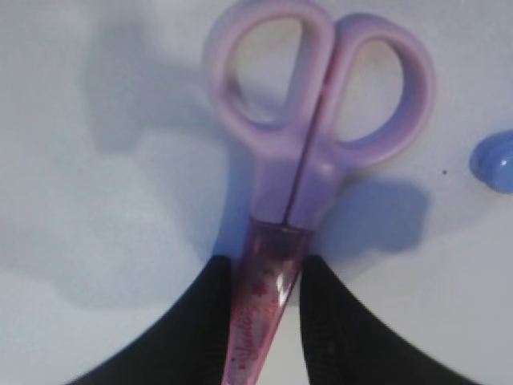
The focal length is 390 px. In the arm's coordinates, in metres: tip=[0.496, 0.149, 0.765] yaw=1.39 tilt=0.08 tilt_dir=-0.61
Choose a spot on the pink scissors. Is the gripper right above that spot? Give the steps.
Pink scissors: at (300, 184)
Going straight down, the gripper lands at: (265, 295)
Offset right in the picture ≈ 0.009 m
Offset up in the picture ≈ 0.037 m
Picture right, in the arm's axes = (cos(yaw), sin(yaw)) = (cos(1.39), sin(1.39)) = (0.180, 0.984)
Picture up, in the arm's axes = (-sin(yaw), cos(yaw)) = (-0.984, 0.180)
Move = offset right × picture right + offset up × picture up = 0.009 × (0.180, 0.984) + 0.037 × (-0.984, 0.180) = (-0.035, 0.016) m
New position = tip + move = (0.496, 0.149) + (-0.035, 0.016) = (0.461, 0.165) m
Distance to move = √((-0.035)² + 0.016²) = 0.038 m
Lined up (within 0.02 m)? 0.038 ≥ 0.02, so no
